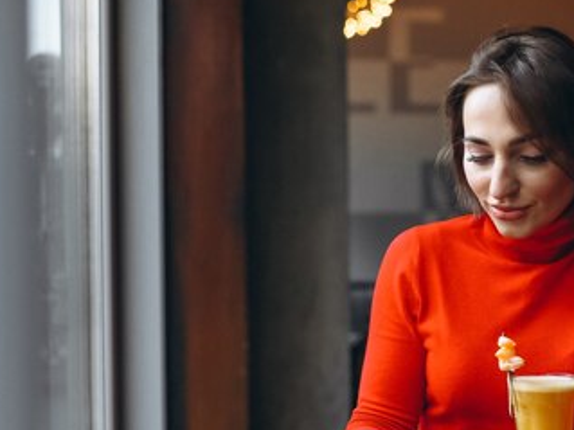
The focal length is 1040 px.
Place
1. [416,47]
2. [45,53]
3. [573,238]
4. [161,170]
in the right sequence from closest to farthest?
1. [573,238]
2. [45,53]
3. [161,170]
4. [416,47]

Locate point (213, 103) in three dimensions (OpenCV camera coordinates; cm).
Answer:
(-16, -24, 231)

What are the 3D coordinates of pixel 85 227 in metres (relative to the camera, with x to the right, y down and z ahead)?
(-0.42, 0.03, 2.17)

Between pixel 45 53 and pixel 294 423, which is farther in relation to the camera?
pixel 294 423

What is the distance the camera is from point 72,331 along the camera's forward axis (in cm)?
208

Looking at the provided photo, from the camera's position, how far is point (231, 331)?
7.62ft

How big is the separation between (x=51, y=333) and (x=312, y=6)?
114 cm

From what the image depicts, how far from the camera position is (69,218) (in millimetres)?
2070

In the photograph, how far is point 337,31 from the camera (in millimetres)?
2652

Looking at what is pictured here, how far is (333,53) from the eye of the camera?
2.64m

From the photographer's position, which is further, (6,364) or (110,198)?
(110,198)

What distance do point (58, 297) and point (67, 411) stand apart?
0.22m

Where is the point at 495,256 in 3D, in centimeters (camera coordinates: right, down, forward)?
(30, 6, 150)

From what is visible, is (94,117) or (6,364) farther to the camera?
(94,117)

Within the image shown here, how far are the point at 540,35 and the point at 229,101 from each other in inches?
39.5

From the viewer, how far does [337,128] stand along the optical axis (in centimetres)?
263

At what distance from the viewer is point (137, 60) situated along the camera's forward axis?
225cm

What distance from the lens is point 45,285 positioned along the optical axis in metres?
1.87

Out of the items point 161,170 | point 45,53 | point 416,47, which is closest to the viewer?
point 45,53

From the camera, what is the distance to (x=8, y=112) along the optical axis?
1.70 meters

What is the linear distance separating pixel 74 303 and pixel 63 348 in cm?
12

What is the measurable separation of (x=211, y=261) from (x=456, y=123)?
0.92 metres

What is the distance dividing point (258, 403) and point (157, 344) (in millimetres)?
398
